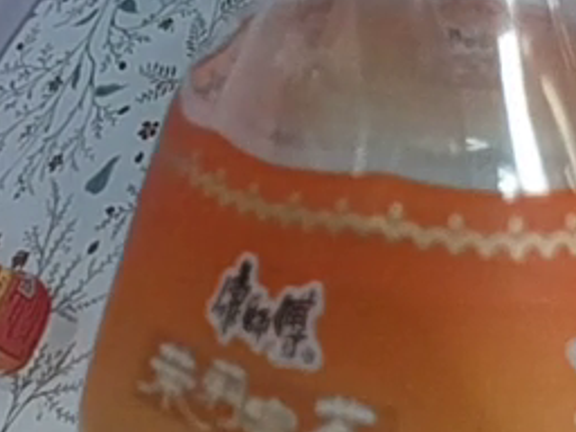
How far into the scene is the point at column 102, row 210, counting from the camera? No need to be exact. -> 50cm
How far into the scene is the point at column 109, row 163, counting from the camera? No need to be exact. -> 52cm
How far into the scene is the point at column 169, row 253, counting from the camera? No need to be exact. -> 6cm
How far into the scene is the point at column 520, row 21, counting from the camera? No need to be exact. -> 6cm
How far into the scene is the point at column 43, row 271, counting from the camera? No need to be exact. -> 49cm
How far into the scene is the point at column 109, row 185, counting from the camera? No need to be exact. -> 51cm
